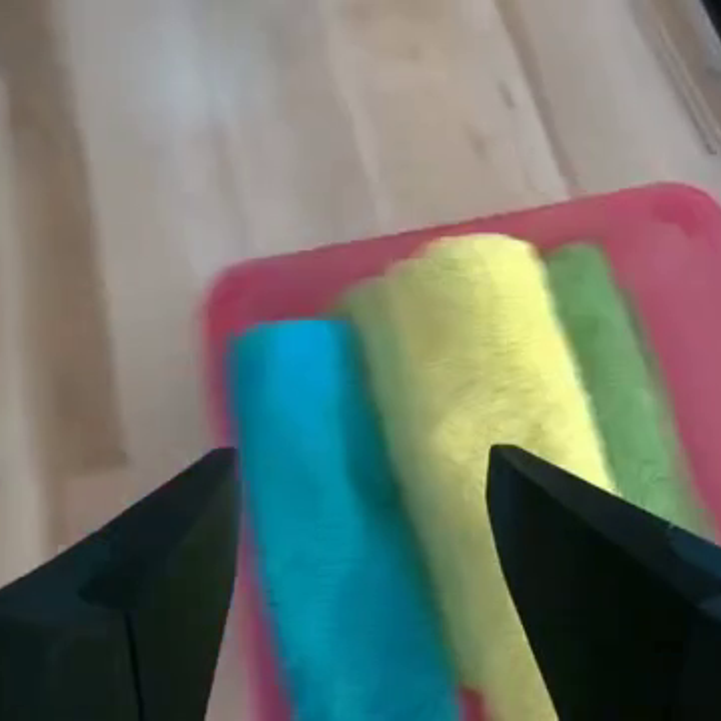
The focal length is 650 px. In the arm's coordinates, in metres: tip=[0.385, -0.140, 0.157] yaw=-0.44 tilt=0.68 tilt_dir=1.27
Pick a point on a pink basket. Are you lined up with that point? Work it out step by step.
Pink basket: pixel (699, 211)
Where the gripper would land if lowered straight down: (372, 524)
Error right in the image ≈ 0.145 m
Error up in the image ≈ 0.135 m
Image right, in the arm's axes = (cos(yaw), sin(yaw)) = (cos(-0.44), sin(-0.44)) = (0.905, -0.426)
Image up, in the arm's axes = (-sin(yaw), cos(yaw)) = (0.426, 0.905)
Move = error right * image right + error up * image up = 0.145 * (0.905, -0.426) + 0.135 * (0.426, 0.905) = (0.189, 0.060) m
Goal = tip + move = (0.385, -0.140) + (0.189, 0.060) = (0.574, -0.080) m
Distance to move = sqrt(0.189^2 + 0.060^2) = 0.198 m
Lined up (within 0.02 m)? 0.198 >= 0.02, so no
